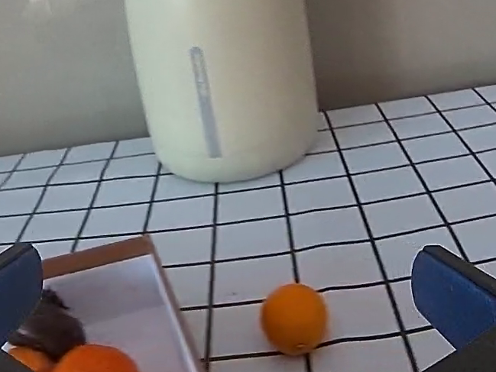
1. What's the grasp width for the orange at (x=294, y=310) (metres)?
0.031 m.
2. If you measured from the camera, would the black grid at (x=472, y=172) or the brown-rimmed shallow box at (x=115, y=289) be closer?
The brown-rimmed shallow box.
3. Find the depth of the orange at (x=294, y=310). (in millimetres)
247 mm.
